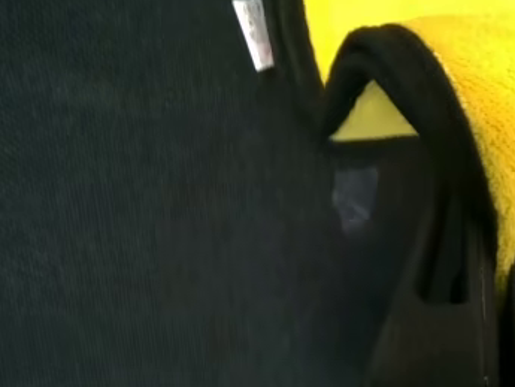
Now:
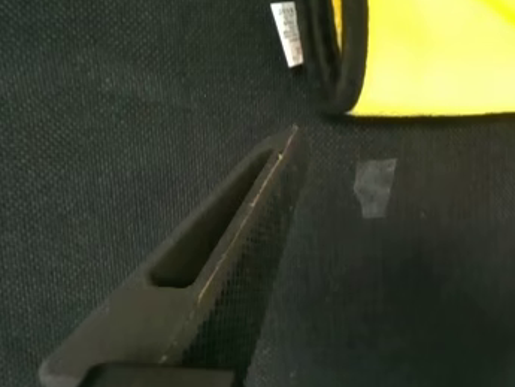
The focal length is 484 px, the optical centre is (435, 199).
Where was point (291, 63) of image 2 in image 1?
[259, 66]
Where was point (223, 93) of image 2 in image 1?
[185, 101]
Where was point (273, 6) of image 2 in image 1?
[237, 3]
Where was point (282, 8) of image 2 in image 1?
[247, 5]
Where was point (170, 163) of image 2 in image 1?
[131, 177]
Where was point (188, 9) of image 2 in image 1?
[144, 9]
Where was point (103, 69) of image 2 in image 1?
[54, 78]
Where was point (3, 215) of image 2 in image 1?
out of view
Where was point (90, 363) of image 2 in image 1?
on the gripper
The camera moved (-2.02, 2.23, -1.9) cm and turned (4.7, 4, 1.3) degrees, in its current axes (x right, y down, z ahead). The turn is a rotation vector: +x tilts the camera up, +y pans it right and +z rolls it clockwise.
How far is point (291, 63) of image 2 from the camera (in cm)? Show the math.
In image 1: (259, 66)
Lens distortion: small
Without the rotation = (259, 66) rotated by (-4.7, -4, -1.3) degrees = (221, 109)
Shift in x = 221 − 291 = -70 px
Pixels from centre = 221 − 435 = -214 px
Depth = (focal length × move right − pixels from centre × move ahead) ÷ shift = (484 × (-2.02) − (-214) × (-1.9)) ÷ (-70) = (-977.68 − 406.6) ÷ (-70) = -1384.28 ÷ (-70) = 19.8 cm
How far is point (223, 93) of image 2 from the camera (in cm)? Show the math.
In image 1: (185, 101)
Lens distortion: small
Without the rotation = (185, 101) rotated by (-4.7, -4, -1.3) degrees = (142, 145)
Shift in x = 142 − 223 = -81 px
Pixels from centre = 142 − 435 = -293 px
Depth = (focal length × move right − pixels from centre × move ahead) ÷ shift = (484 × (-2.02) − (-293) × (-1.9)) ÷ (-81) = (-977.68 − 556.7) ÷ (-81) = -1534.38 ÷ (-81) = 18.9 cm
